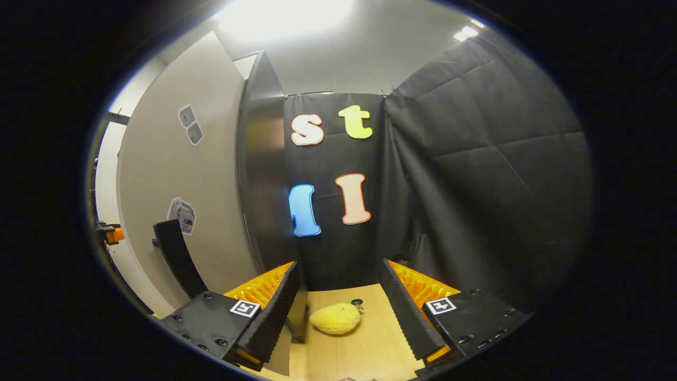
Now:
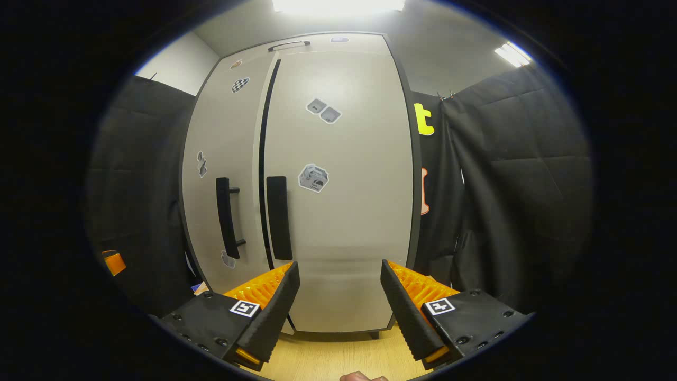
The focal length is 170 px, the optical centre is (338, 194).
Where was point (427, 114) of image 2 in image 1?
[365, 115]
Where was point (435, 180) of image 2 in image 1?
[376, 184]
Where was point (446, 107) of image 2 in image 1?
[388, 104]
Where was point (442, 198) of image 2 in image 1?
[387, 202]
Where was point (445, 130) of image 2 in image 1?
[388, 130]
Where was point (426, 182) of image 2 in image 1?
[364, 188]
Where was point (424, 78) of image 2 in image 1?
[367, 78]
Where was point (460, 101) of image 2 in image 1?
[400, 95]
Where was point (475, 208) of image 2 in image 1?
[423, 211]
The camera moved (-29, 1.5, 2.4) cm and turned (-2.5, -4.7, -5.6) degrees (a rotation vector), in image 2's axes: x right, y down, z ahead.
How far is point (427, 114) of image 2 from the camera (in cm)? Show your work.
Match in image 1: (365, 115)
Lens distortion: too large to triangulate
Depth ≈ 92.1 cm
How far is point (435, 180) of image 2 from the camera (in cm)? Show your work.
Match in image 1: (376, 184)
Lens distortion: too large to triangulate
Depth ≈ 93.6 cm
